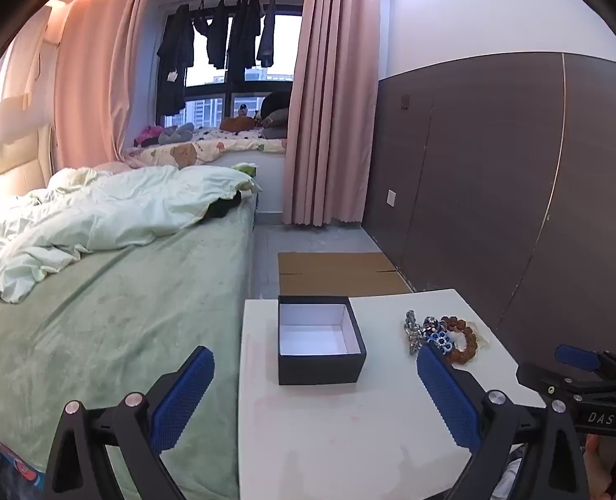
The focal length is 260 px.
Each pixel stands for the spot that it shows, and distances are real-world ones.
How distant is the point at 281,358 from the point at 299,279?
41.96 inches

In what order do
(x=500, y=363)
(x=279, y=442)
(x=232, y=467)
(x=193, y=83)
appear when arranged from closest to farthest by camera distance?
(x=232, y=467) → (x=279, y=442) → (x=500, y=363) → (x=193, y=83)

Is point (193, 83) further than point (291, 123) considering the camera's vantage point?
Yes

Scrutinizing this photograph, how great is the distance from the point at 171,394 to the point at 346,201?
6.152ft

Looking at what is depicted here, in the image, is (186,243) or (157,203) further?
(157,203)

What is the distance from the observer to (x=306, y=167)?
168.4 cm

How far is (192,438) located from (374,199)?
5.902 ft

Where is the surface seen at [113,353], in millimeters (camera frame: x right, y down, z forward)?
(-304, 151, 284)

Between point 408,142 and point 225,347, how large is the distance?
1404 mm

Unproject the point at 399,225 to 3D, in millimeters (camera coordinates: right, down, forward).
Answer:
(537, -153, 1438)

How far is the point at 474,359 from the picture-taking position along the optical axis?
32.6cm

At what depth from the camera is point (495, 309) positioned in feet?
2.314

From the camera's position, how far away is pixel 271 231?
6.103 feet

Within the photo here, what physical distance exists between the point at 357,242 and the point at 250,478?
1.688 metres

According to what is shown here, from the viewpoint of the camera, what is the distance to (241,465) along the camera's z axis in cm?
18.7

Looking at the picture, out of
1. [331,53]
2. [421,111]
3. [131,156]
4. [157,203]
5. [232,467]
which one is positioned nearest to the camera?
[232,467]

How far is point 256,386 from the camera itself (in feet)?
0.940

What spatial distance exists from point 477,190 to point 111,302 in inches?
46.08

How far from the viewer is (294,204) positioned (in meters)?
1.823

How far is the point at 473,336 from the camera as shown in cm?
35.3

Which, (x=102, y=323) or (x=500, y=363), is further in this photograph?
(x=102, y=323)

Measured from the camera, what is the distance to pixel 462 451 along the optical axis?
7.51 inches

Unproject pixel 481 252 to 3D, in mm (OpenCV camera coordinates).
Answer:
(647, -3, 796)
